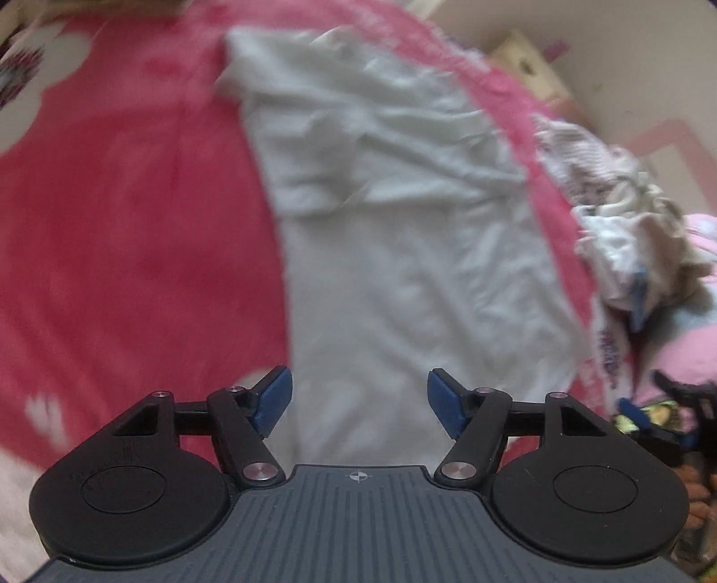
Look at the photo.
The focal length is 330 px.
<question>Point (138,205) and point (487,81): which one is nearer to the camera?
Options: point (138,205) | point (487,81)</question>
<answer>point (138,205)</answer>
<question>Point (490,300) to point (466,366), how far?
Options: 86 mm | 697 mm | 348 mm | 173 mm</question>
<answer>86 mm</answer>
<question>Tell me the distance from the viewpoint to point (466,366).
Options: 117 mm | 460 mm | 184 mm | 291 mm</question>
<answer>291 mm</answer>
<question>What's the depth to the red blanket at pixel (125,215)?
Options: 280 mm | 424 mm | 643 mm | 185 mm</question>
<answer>185 mm</answer>
